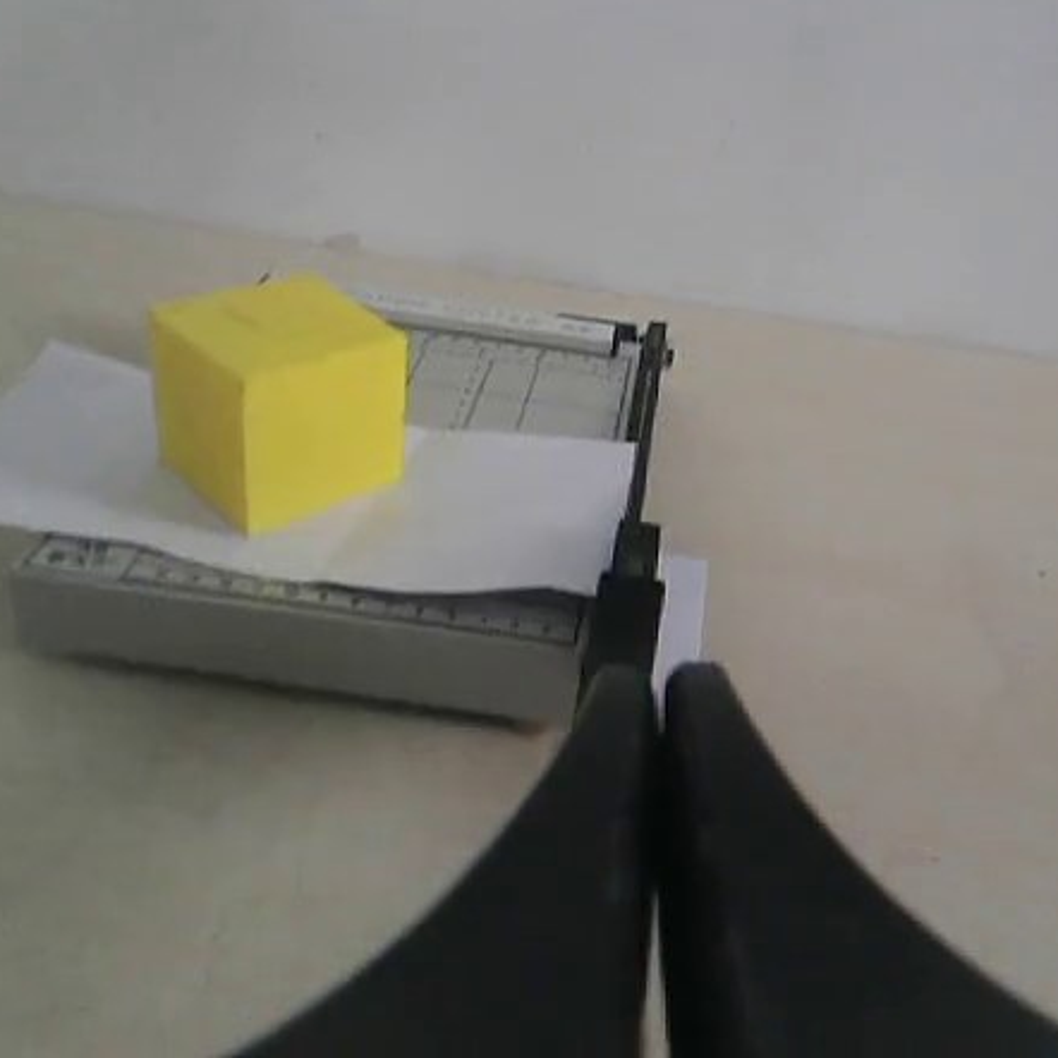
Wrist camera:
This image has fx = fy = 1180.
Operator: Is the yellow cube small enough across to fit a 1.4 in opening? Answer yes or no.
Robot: no
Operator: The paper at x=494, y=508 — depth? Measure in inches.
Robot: 16.9 in
